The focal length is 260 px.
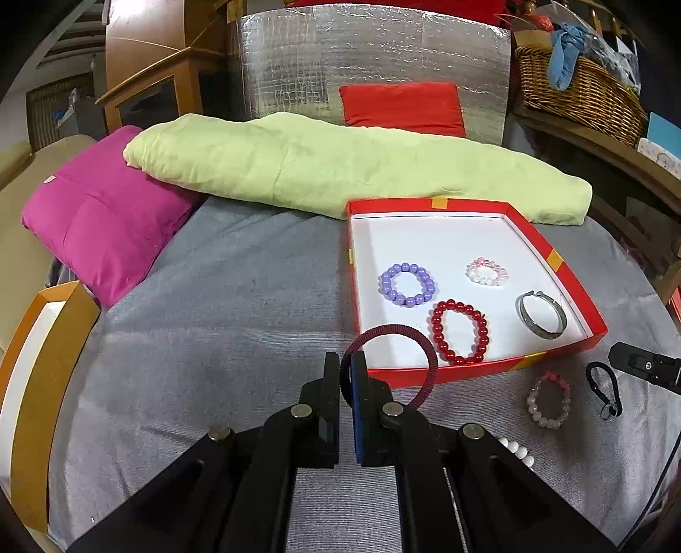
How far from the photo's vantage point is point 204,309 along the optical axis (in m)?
0.249

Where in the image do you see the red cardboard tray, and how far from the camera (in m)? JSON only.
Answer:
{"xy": [558, 264], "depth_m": 0.242}

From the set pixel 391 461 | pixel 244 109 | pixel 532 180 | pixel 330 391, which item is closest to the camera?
pixel 391 461

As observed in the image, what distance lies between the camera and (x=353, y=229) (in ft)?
1.124

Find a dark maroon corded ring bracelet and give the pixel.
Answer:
[390,364]

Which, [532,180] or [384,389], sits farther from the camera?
[532,180]

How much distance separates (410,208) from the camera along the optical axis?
35.7cm

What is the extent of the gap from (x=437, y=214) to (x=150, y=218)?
0.443 metres

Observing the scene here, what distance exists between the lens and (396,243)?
0.312 meters

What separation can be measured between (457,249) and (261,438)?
0.302 metres

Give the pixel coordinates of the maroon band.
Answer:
(394, 336)

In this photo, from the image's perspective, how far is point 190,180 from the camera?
1.039 ft

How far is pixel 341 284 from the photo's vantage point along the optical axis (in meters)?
0.271

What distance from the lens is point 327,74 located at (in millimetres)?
661

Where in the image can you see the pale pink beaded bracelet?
(549, 400)

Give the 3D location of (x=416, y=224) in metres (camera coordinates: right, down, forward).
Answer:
(0.106, -0.093, 0.342)

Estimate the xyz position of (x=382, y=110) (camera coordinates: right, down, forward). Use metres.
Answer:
(0.137, -0.588, 0.689)

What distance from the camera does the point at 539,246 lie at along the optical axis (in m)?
0.277

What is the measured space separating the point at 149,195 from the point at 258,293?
27.5cm

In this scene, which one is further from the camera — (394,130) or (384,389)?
(394,130)

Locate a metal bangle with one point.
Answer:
(542,315)

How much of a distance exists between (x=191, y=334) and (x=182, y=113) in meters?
0.762
